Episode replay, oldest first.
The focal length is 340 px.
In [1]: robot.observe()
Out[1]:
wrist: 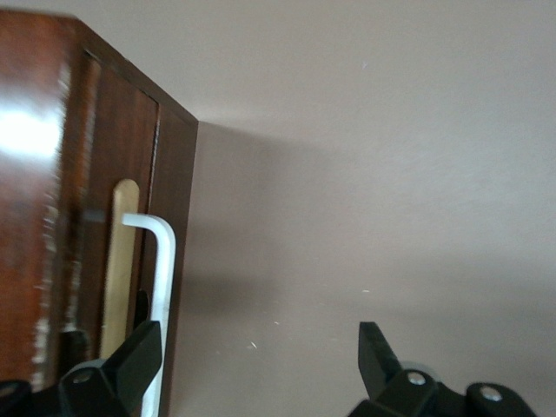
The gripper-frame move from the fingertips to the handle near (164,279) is 2.4 inches left, 0.7 inches up and 1.8 inches forward.
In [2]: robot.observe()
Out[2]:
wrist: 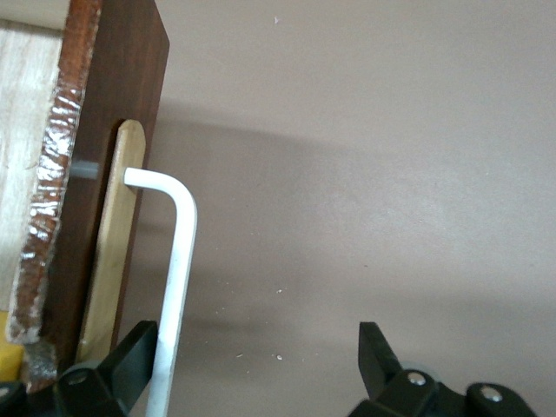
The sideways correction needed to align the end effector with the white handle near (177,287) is 1.2 inches left.
